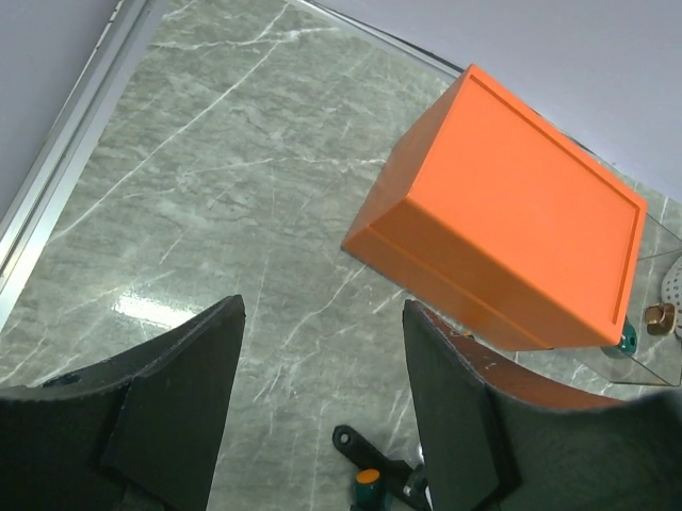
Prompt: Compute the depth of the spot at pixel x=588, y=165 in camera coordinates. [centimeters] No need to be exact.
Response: 40 cm

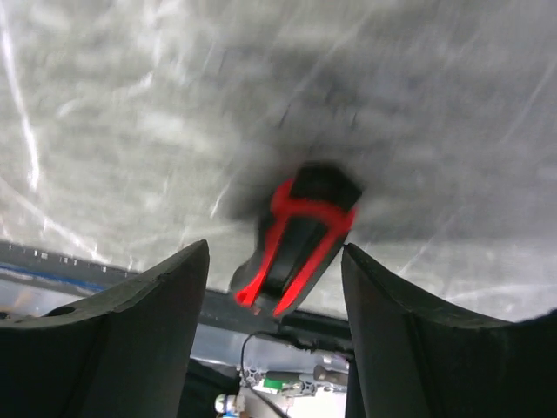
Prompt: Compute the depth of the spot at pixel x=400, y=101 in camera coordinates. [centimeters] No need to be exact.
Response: 9 cm

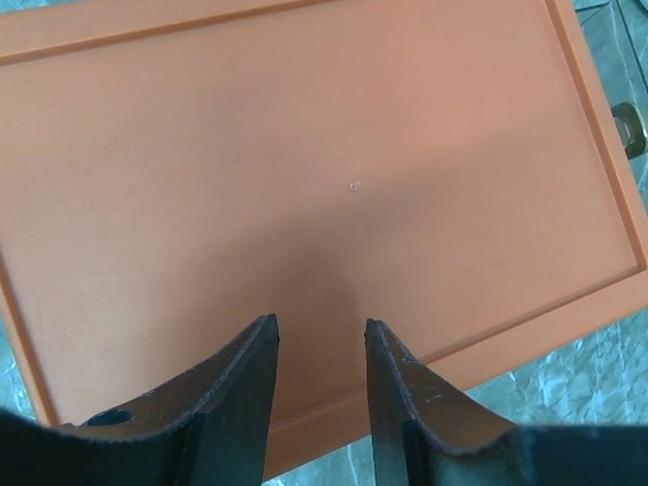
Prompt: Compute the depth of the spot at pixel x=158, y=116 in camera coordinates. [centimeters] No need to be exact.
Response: 16 cm

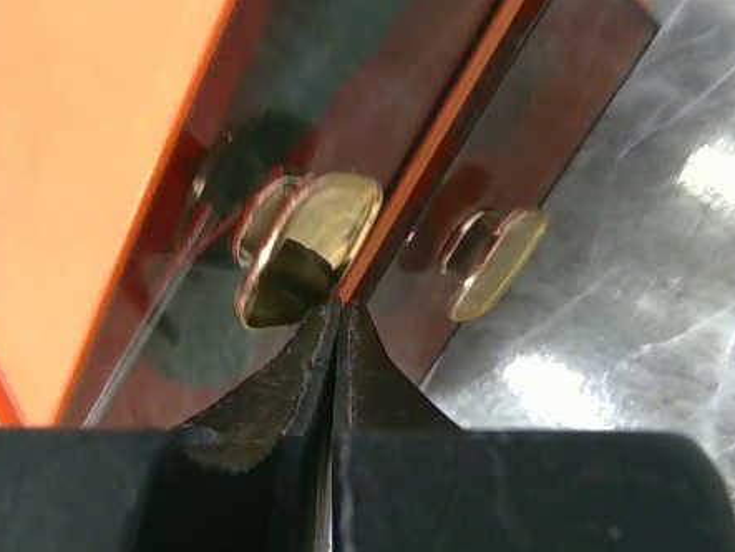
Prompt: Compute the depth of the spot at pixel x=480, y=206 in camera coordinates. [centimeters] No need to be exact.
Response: 19 cm

